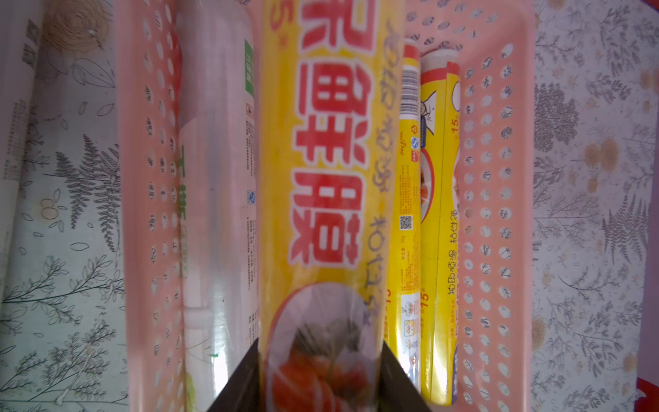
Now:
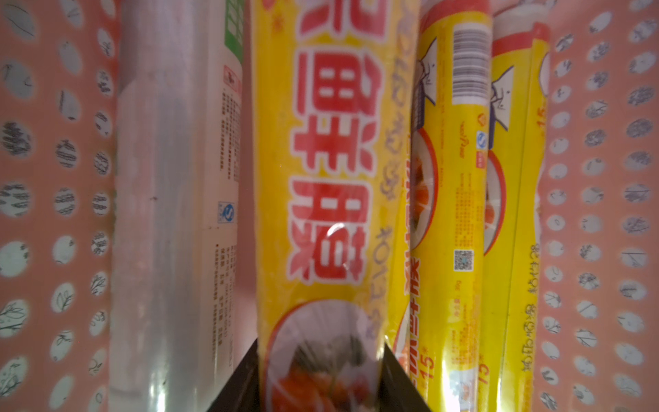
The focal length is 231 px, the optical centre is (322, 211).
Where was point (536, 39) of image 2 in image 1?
[449, 73]
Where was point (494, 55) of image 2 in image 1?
[423, 83]
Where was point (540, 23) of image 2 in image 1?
[451, 62]
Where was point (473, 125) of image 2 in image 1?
[408, 133]
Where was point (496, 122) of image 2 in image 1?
[427, 129]
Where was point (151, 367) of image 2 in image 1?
[218, 288]
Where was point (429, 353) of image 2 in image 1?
[390, 284]
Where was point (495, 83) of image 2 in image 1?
[425, 102]
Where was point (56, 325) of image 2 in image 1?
[165, 262]
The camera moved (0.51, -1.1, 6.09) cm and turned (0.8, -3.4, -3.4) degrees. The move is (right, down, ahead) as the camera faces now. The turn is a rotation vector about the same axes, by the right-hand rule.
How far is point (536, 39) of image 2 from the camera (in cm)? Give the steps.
Same point in image 1: (449, 73)
Lens distortion: small, but non-square pixels can throw off triangulation
Depth by eye ≈ 12.9 cm
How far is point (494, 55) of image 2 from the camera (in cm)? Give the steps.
Same point in image 1: (423, 83)
Lens distortion: small, but non-square pixels can throw off triangulation
Depth by eye ≈ 13.4 cm
